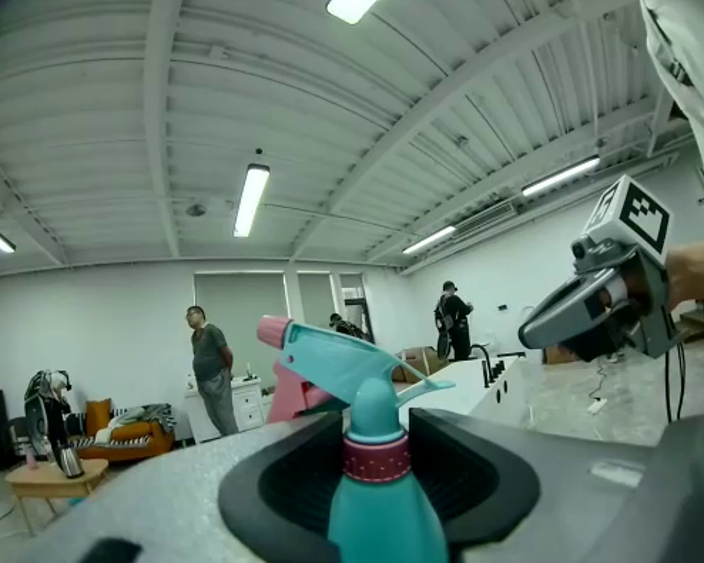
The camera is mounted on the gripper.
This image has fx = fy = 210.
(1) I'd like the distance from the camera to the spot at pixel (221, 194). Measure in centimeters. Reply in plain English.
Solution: Looks like 226 cm.
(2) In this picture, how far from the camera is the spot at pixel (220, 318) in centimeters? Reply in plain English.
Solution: I'd estimate 323 cm.
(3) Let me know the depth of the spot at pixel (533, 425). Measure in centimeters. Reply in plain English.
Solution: It's roughly 121 cm from the lens.
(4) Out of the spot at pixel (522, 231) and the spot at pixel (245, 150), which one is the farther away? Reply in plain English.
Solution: Probably the spot at pixel (522, 231).
